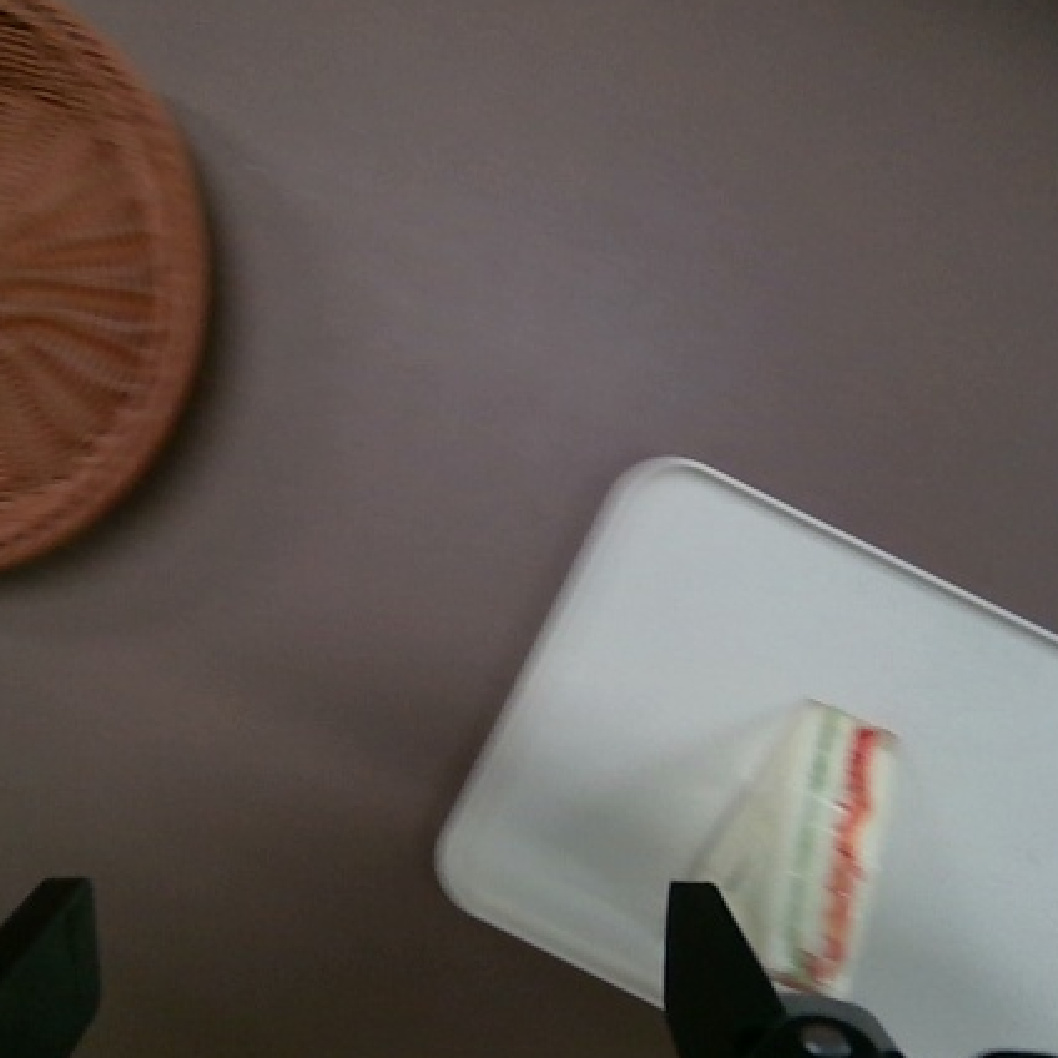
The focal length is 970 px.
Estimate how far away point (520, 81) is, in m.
0.486
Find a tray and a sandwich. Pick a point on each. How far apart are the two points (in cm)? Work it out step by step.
Tray: pixel (1054, 719), depth ≈ 48.8 cm
Sandwich: pixel (814, 832), depth ≈ 45.9 cm
Gap in the image plane ≈ 14.1 cm
Depth gap = 48.8 − 45.9 = 2.9 cm
Total distance = √(gap in the image plane² + depth gap²) = √(14.1² + 2.9²) = 14.4 cm
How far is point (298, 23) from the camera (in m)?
0.493
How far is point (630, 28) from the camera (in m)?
0.479
